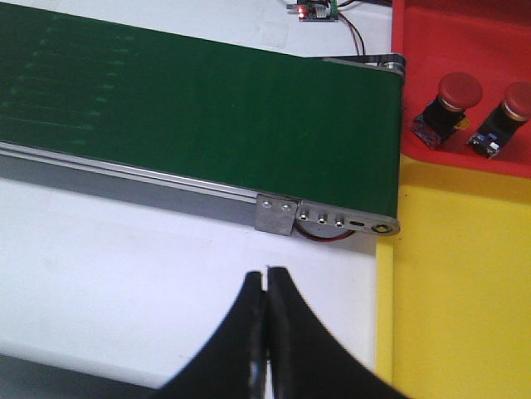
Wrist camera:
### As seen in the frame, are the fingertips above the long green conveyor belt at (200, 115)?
No.

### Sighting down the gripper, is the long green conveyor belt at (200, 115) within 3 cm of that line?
No.

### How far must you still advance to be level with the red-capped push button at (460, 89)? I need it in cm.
27.6

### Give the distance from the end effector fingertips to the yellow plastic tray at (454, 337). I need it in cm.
29.0

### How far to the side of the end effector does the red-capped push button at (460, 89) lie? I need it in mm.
169 to the right

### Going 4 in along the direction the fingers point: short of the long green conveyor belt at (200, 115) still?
Yes.

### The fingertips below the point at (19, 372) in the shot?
No.

